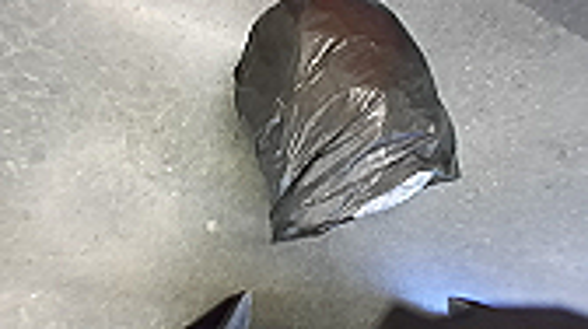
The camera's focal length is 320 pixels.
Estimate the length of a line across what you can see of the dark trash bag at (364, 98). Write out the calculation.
True size ~ 22.3 cm
Endpoints: (254, 131), (432, 79)
Size in pixels = sqrt((432 - 254)**2 + (131 - 79)**2) = 185 px
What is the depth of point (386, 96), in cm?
34.4
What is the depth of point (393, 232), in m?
0.63
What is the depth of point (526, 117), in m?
0.73
